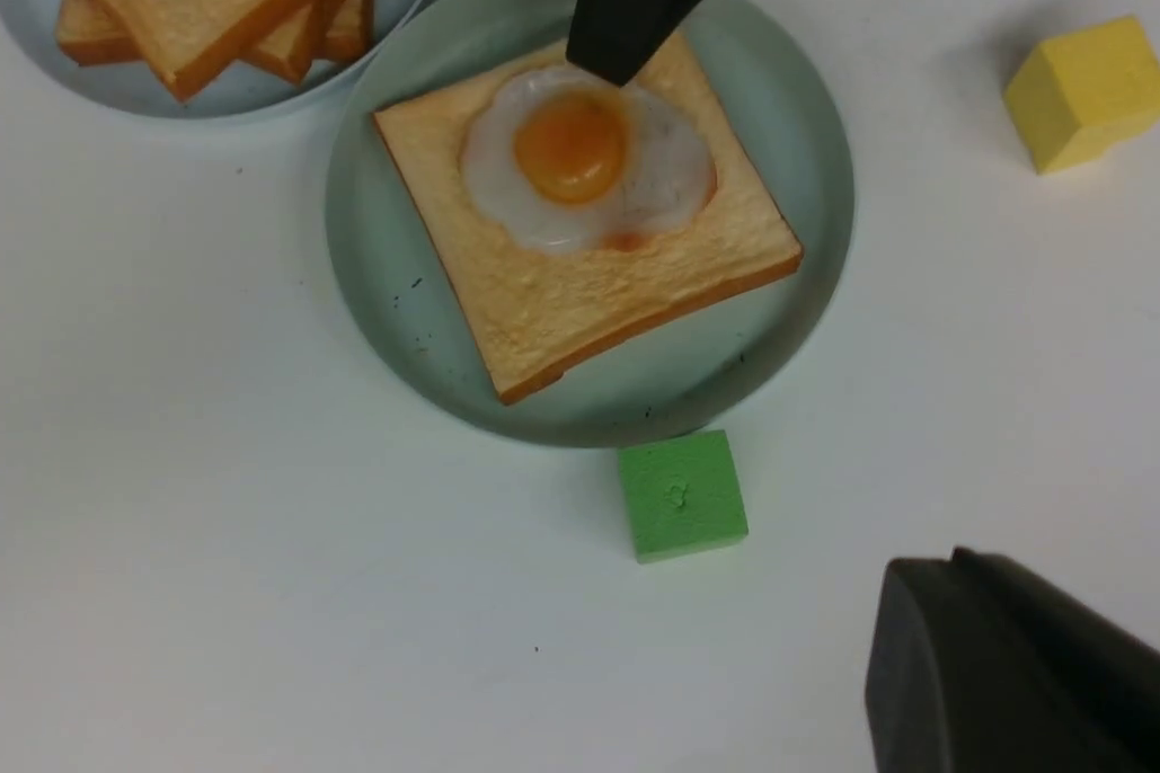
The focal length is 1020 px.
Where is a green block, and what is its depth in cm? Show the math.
Position in the image: (679, 476)
Edge pixels: (670, 441), (694, 551)
Size in the image = √((694 - 670)² + (551 - 441)²) = 113 px
Actual size ≈ 3.4 cm
Distance = focal length × actual size / size in the image = 1020 × 3.4 / 113 = 30.7 cm
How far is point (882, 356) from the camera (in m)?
0.351
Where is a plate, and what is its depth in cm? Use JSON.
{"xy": [664, 382], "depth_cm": 35.1}
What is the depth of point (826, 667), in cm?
32.6
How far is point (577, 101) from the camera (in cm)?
35.9
